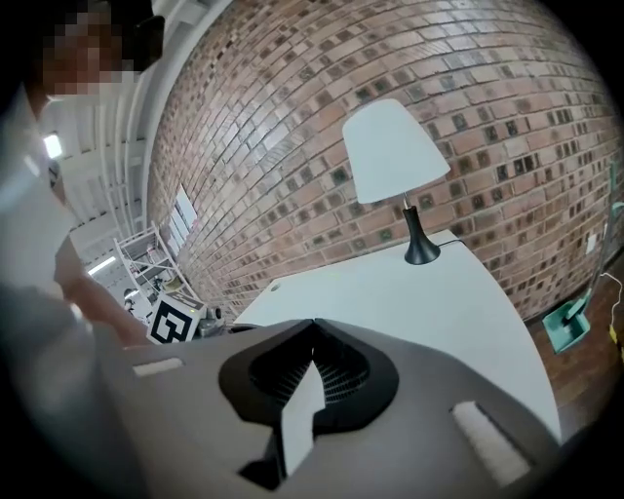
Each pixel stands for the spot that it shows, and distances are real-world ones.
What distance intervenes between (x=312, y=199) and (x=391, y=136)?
0.345 metres

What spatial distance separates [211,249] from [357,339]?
1208 mm

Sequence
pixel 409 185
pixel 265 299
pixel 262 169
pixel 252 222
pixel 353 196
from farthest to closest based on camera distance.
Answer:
1. pixel 252 222
2. pixel 265 299
3. pixel 262 169
4. pixel 353 196
5. pixel 409 185

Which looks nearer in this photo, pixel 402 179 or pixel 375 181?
pixel 402 179

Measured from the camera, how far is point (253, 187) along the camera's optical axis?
1.949ft

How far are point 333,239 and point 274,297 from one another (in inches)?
13.40

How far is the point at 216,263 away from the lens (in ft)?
3.403

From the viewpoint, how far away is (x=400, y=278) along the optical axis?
0.325 m

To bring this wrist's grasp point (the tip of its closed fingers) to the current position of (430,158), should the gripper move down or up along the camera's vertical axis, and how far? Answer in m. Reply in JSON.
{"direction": "up", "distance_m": 0.206}

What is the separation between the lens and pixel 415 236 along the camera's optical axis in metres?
0.328

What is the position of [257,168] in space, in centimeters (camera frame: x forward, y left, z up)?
(54.3, 22.8, 33.0)

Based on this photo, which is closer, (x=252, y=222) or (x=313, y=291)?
(x=313, y=291)

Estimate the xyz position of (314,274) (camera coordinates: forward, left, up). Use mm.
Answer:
(603, -5, -109)

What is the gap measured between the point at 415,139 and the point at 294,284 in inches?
23.62

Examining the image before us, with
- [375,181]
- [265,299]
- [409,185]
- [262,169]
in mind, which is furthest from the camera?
[265,299]

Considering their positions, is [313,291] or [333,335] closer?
[333,335]

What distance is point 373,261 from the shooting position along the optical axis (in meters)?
0.458

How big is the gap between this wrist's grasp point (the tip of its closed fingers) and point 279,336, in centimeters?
3.3

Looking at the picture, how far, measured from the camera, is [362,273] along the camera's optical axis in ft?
1.426

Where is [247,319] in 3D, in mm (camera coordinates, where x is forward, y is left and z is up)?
(522, 261, -282)

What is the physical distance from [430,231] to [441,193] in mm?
124

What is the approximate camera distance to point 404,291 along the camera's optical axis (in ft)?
0.928

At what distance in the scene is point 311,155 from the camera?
0.447 metres

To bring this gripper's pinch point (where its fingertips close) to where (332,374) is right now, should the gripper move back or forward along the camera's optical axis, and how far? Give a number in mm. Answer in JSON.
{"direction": "back", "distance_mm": 28}

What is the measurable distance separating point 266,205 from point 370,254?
1.530ft

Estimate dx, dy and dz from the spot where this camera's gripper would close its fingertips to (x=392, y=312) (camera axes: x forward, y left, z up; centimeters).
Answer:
(14.8, -16.2, -7.3)

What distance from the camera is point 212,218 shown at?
0.815m
